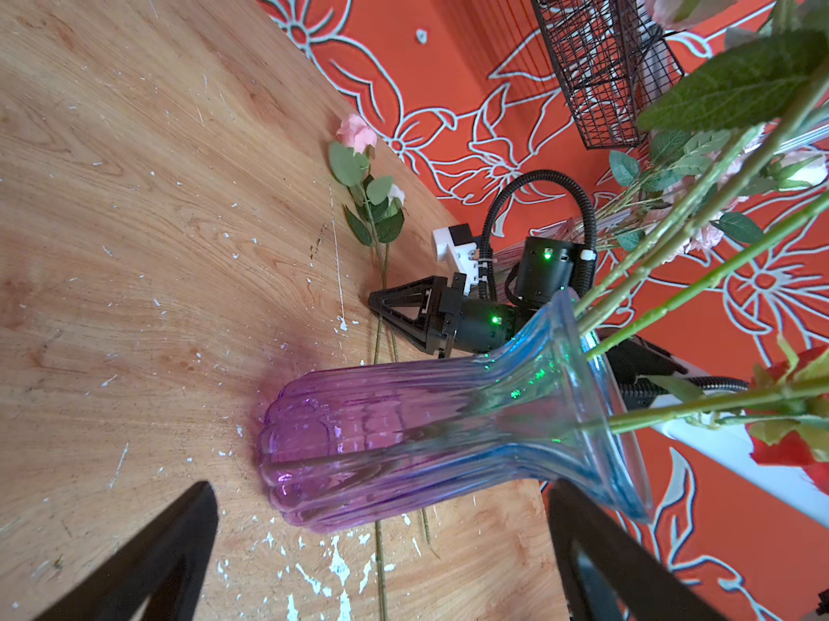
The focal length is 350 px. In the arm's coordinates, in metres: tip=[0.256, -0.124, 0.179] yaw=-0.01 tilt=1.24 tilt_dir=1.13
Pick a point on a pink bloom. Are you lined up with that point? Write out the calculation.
Pink bloom: at (356, 134)
Spot straight below the gripper: (127, 520)
Offset right in the image ≈ 0.110 m
Offset up in the image ≈ 0.393 m
Image right, in the arm's axes = (cos(yaw), sin(yaw)) = (cos(-0.01), sin(-0.01)) = (1.000, -0.010)
Image up, in the arm's axes = (-sin(yaw), cos(yaw)) = (0.010, 1.000)
Move = offset right * image right + offset up * image up = 0.110 * (1.000, -0.010) + 0.393 * (0.010, 1.000) = (0.114, 0.392) m
Goal = tip + move = (0.256, -0.124) + (0.114, 0.392) = (0.370, 0.268) m
Distance to move = sqrt(0.114^2 + 0.392^2) = 0.408 m
Lined up (within 0.02 m)? 0.408 >= 0.02, so no
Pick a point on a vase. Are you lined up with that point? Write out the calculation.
Vase: at (380, 441)
Spot straight below the gripper: (127, 520)
Offset right in the image ≈ 0.083 m
Offset up in the image ≈ 0.036 m
Image right, in the arm's axes = (cos(yaw), sin(yaw)) = (cos(-0.01), sin(-0.01)) = (1.000, -0.010)
Image up, in the arm's axes = (-sin(yaw), cos(yaw)) = (0.010, 1.000)
Move = offset right * image right + offset up * image up = 0.083 * (1.000, -0.010) + 0.036 * (0.010, 1.000) = (0.083, 0.035) m
Goal = tip + move = (0.256, -0.124) + (0.083, 0.035) = (0.339, -0.089) m
Distance to move = sqrt(0.083^2 + 0.035^2) = 0.090 m
Lined up (within 0.02 m)? 0.090 >= 0.02, so no
